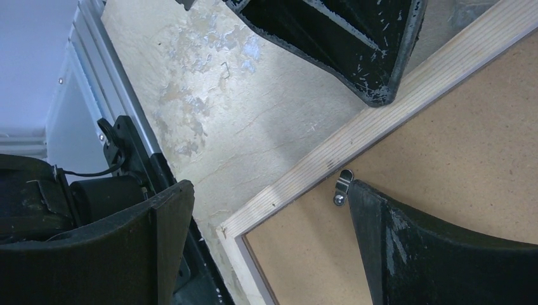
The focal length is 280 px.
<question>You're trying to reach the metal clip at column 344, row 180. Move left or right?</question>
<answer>Looks like right.</answer>
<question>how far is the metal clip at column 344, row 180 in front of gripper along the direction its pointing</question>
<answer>Looks like 5 mm.</answer>
